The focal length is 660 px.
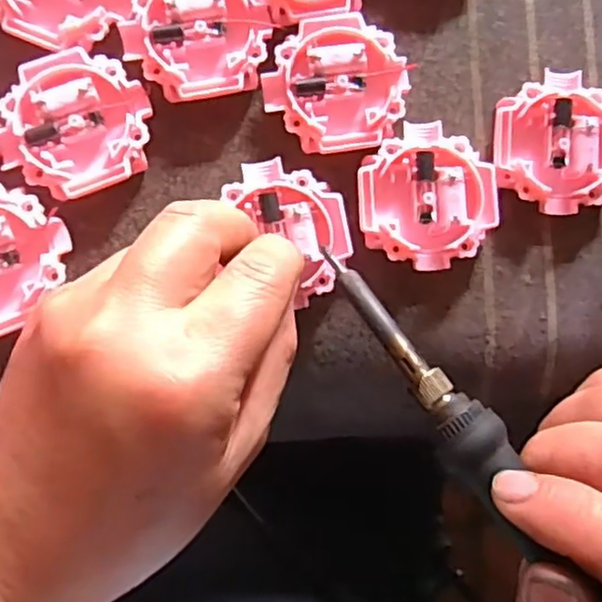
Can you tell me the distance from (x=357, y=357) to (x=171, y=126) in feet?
0.378

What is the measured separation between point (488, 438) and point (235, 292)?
88mm

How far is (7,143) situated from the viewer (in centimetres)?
24.2

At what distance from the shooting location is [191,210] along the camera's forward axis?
19.8cm

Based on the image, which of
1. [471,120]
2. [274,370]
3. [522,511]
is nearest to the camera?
[522,511]

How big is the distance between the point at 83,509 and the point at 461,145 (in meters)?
0.173

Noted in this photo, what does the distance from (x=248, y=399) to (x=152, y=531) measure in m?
0.044

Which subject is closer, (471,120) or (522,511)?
(522,511)

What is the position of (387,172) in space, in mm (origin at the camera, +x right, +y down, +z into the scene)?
(34, -50, 246)

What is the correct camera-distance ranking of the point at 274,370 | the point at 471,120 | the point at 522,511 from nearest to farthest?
the point at 522,511 < the point at 274,370 < the point at 471,120

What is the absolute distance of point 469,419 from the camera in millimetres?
205

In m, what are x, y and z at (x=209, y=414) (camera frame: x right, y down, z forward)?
(-0.023, 0.028, 0.178)

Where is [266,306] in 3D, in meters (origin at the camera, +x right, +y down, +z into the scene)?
(-0.009, 0.001, 0.191)

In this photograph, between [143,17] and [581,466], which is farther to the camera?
[143,17]

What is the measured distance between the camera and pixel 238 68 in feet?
0.787

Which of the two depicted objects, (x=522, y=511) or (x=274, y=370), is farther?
(x=274, y=370)

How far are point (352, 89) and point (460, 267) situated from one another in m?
0.082

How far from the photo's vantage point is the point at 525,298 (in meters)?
0.258

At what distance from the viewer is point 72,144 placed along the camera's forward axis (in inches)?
9.58

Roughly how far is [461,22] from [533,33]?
31 mm

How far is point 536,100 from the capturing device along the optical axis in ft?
0.795

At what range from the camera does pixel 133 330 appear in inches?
6.87

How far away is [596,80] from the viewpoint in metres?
0.255
